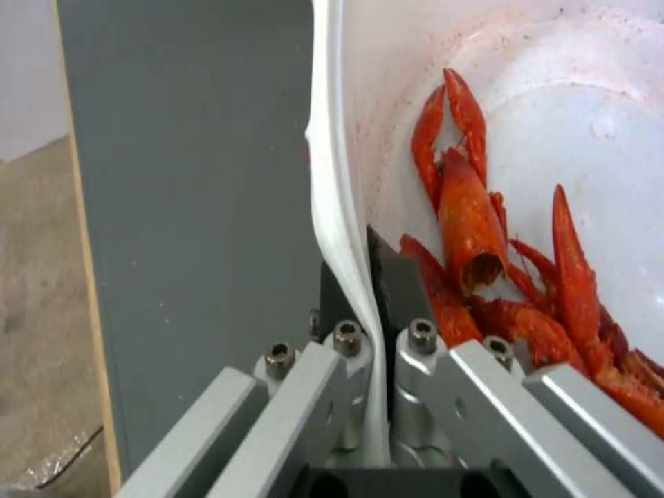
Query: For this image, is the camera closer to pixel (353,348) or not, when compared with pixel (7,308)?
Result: yes
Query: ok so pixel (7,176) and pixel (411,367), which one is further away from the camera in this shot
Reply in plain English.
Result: In terms of distance to the camera, between pixel (7,176) and pixel (411,367) the larger belongs to pixel (7,176).
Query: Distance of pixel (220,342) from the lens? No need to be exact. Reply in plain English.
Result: From the lens, pixel (220,342) is about 16 cm away.
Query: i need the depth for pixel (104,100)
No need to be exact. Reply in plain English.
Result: Pixel (104,100) is at a depth of 22 cm.
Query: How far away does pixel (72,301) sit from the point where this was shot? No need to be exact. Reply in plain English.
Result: From where the picture was taken, pixel (72,301) is about 96 cm away.
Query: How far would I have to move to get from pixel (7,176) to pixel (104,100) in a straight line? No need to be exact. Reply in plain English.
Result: From pixel (7,176) to pixel (104,100) it is 133 cm.
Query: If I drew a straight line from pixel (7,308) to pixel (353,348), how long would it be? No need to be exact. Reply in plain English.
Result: The segment joining pixel (7,308) and pixel (353,348) has a length of 127 cm.
